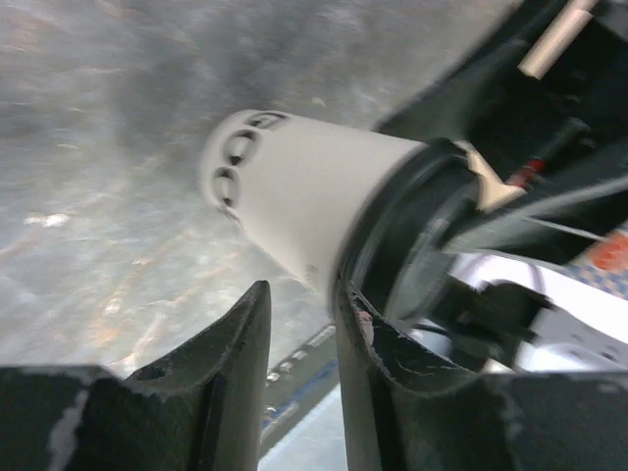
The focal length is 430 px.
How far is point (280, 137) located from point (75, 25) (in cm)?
8.8

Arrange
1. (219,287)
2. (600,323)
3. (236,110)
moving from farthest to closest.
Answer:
(600,323) → (219,287) → (236,110)

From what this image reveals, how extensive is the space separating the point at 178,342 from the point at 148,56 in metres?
0.166

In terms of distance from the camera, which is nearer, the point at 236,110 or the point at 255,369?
the point at 255,369

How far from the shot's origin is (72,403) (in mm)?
31

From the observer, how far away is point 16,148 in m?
0.151

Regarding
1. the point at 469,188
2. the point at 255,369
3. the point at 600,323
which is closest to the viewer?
the point at 255,369

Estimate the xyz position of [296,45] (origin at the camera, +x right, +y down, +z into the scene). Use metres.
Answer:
(-0.010, -0.104, 0.232)

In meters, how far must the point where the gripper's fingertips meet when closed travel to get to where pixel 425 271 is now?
0.051

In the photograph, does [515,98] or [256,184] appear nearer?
[256,184]

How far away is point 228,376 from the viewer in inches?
2.77

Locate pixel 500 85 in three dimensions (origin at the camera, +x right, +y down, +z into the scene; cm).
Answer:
(9.9, -7.9, 22.5)

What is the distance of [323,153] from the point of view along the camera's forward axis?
0.175 m

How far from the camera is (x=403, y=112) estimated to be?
0.213 meters

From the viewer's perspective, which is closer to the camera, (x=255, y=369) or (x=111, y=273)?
(x=255, y=369)

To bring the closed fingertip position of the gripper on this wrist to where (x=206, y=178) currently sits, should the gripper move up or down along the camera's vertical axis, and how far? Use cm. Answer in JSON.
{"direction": "up", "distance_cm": 4.9}

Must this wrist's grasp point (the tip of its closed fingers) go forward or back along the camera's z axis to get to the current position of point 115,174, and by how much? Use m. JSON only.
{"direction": "forward", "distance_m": 0.035}

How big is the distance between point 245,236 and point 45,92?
0.454 feet

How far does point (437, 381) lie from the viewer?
6.7 centimetres

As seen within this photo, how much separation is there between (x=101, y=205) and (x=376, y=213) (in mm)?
122

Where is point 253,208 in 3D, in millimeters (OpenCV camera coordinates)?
(-27, -12, 191)

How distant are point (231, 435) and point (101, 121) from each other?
14.9cm

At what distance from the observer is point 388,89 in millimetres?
319

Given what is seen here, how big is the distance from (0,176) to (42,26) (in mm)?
55

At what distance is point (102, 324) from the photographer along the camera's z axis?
21.2 centimetres

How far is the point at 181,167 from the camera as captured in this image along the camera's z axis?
209mm

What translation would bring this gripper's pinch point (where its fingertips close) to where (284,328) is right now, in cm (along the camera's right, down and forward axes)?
(-2.0, 5.8, 20.2)
